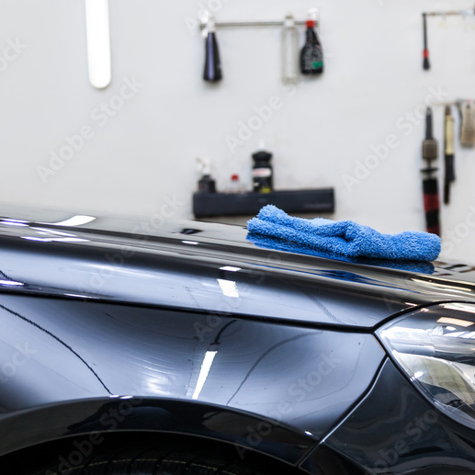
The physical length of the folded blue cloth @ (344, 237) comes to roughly 1 foot.
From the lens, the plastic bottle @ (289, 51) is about 8 feet away.
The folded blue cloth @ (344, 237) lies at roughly 4 feet from the camera.
